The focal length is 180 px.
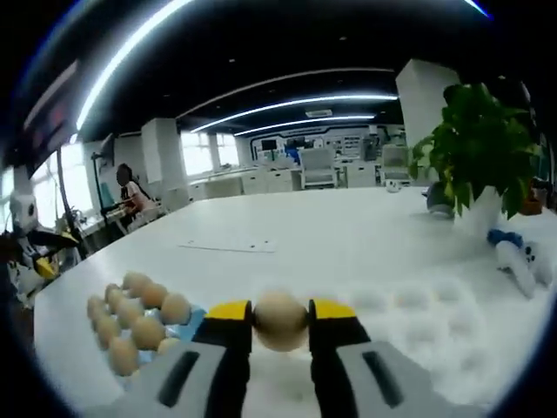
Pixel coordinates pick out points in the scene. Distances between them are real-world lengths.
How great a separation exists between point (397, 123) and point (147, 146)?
7365 millimetres

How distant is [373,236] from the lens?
348 mm

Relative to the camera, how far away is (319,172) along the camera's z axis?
2.282 meters

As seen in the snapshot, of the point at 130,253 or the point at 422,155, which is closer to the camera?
the point at 422,155

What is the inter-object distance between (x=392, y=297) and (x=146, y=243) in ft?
2.145

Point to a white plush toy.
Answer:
(522, 261)

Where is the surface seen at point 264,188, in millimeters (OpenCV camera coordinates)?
(-237, -384, 2581)

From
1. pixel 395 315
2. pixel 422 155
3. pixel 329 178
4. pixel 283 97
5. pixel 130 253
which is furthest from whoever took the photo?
pixel 283 97

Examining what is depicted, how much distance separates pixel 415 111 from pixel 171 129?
200.68 inches

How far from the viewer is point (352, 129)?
5.096 metres

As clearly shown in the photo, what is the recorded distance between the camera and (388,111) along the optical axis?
180.35 inches

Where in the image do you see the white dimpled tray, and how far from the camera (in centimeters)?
(409,305), 16.1 centimeters

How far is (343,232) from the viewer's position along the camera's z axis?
389 mm

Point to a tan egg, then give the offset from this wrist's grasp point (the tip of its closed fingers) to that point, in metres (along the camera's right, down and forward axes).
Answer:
(280,322), offset (-0.011, 0.004, -0.038)

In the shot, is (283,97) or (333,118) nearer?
(283,97)

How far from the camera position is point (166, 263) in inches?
13.73

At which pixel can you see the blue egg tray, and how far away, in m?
(190, 315), 0.168 m

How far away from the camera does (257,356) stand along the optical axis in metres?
0.140

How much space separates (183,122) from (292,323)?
5.708 meters

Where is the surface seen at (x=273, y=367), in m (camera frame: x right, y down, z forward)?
(-0.007, 0.141, 0.125)

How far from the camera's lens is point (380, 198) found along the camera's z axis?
613 millimetres
